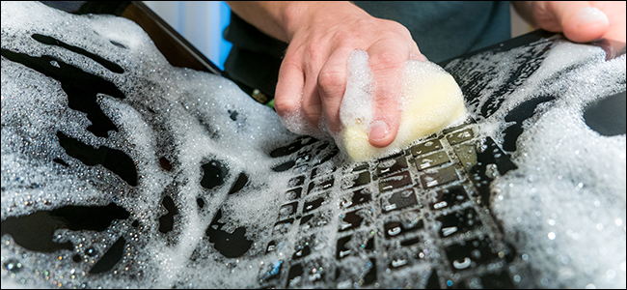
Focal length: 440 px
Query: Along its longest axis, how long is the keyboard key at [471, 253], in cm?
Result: 1.8 centimetres
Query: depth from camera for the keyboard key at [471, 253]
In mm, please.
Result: 158 millimetres
